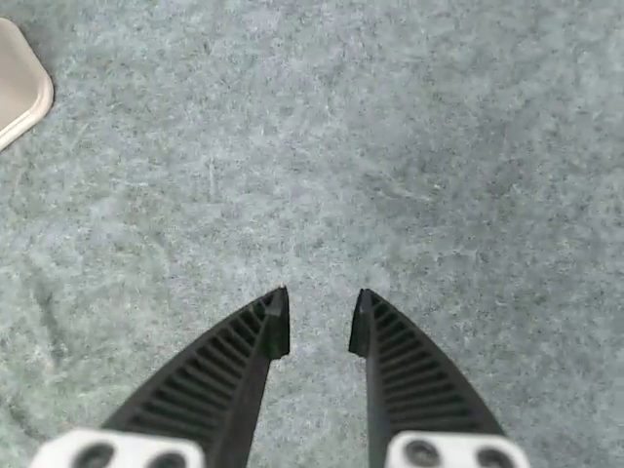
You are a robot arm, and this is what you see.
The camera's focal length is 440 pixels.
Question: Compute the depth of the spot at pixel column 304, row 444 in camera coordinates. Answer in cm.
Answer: around 20.9 cm

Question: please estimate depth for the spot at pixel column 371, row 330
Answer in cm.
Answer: around 11.4 cm

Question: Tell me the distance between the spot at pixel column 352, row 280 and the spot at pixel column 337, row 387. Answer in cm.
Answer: around 5.1 cm

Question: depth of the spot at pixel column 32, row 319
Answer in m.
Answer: around 0.235 m

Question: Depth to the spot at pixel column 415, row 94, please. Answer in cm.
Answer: around 21.8 cm

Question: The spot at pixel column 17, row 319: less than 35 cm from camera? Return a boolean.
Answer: true

